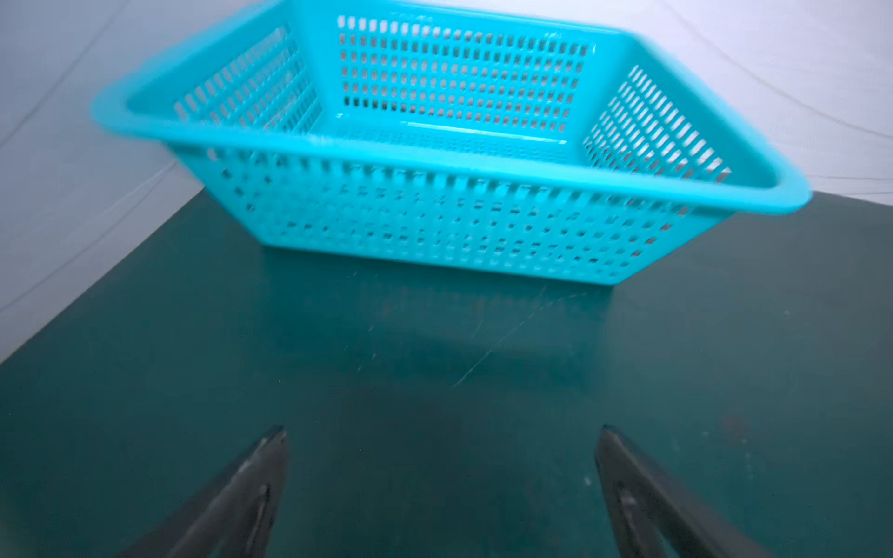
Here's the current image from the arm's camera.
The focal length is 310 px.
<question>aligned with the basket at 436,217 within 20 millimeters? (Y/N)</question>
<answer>N</answer>
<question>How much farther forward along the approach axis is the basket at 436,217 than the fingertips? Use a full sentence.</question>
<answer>Moving straight along its axis, the tool tip reaches the level of the basket at 436,217 after 117 millimeters.</answer>
